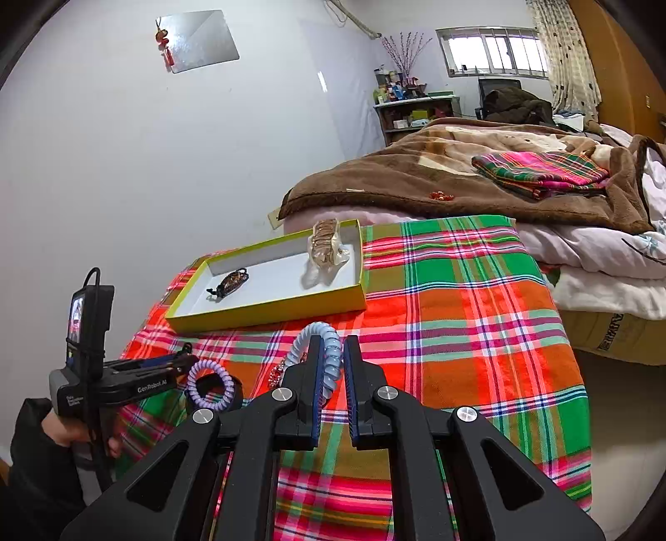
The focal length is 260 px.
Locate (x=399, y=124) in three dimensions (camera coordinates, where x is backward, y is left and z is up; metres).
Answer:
(-1.951, -0.614, 1.395)

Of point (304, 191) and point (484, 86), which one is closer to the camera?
point (304, 191)

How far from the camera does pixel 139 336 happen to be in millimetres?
333

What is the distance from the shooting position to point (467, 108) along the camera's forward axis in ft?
5.717

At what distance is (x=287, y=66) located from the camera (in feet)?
3.662

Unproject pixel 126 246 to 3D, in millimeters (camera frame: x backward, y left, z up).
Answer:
(-733, 771, 123)

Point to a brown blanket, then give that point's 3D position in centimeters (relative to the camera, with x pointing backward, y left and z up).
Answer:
[436, 179], at (-55.0, -25.4, 24.2)

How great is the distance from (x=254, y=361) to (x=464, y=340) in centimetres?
19.9

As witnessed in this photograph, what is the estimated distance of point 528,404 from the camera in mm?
124

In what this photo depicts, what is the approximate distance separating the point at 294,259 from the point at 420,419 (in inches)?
13.21

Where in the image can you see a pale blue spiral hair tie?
[333,353]

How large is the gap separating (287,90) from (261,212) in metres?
0.761

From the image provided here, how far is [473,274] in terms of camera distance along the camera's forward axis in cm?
24.7

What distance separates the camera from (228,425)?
0.215 feet

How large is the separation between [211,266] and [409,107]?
7.499ft

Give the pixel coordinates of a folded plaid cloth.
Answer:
(540, 170)

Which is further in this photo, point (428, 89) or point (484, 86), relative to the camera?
point (428, 89)

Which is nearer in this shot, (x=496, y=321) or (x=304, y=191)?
(x=496, y=321)

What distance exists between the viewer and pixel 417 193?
20.01 inches

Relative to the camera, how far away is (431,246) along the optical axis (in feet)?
1.001
